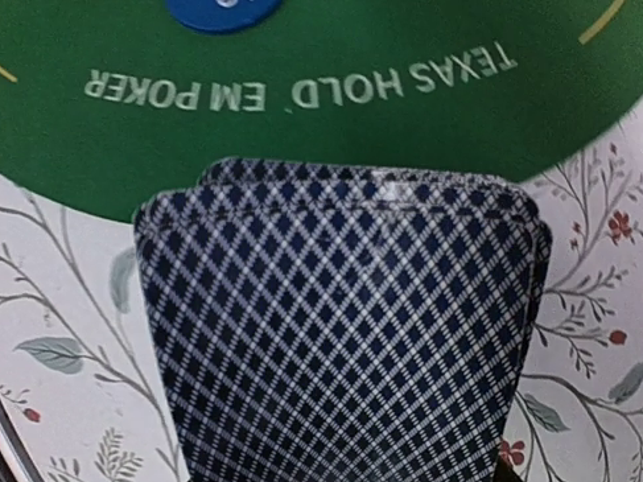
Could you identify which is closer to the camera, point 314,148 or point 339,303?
point 339,303

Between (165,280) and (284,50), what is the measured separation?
4.76 inches

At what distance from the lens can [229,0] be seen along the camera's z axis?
148mm

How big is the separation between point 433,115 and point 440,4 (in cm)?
4.7

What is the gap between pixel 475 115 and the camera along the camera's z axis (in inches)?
6.02

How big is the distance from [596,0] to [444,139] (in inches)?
4.14

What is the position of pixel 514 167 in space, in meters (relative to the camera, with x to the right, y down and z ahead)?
(0.071, -0.027, 0.153)

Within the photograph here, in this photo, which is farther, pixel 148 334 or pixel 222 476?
pixel 148 334

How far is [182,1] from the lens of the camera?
0.148 m

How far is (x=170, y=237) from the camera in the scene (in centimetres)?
5.5

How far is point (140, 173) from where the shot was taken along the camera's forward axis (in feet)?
0.496

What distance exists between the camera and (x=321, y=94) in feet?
0.498

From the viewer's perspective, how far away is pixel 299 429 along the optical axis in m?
0.062

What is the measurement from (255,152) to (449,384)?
11.2 centimetres

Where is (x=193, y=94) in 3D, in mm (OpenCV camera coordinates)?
(-46, -52, 151)

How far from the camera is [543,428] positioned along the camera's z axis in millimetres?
155

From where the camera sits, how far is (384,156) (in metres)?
0.152

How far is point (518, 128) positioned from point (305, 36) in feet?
0.281

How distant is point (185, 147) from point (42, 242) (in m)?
0.069

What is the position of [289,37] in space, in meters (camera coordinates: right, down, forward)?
(-0.012, -0.073, 0.152)

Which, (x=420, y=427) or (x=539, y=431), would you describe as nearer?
(x=420, y=427)
